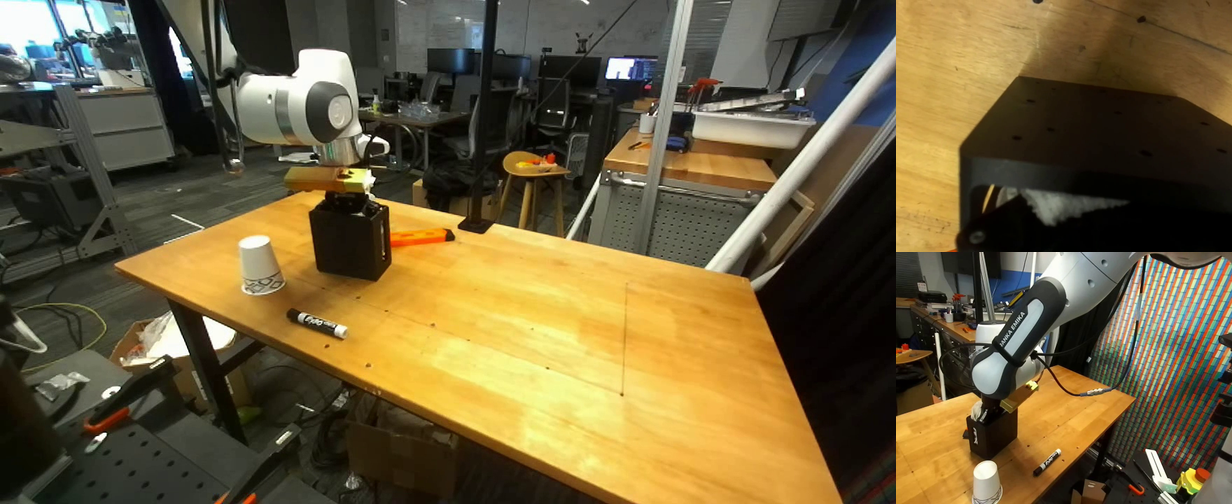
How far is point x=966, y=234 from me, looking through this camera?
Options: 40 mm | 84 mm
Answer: 84 mm
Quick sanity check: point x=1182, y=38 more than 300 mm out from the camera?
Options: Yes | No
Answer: No
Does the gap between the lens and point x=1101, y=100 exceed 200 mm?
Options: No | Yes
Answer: No
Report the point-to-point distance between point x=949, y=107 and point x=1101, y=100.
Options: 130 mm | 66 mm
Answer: 130 mm
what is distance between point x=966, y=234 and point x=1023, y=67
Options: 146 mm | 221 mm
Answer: 146 mm
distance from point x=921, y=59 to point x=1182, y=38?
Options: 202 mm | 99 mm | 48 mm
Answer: 202 mm
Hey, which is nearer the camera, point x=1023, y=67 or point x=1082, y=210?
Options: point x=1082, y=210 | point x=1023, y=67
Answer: point x=1082, y=210
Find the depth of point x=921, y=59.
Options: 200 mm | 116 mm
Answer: 200 mm
